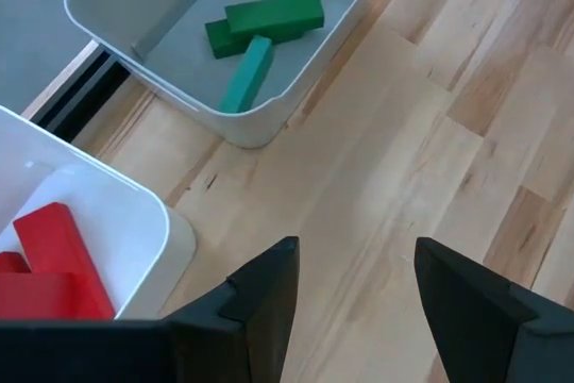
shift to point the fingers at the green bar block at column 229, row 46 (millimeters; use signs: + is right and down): (-93, -73)
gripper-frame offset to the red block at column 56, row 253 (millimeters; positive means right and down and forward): (-196, 61, 106)
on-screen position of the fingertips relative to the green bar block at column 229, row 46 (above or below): below
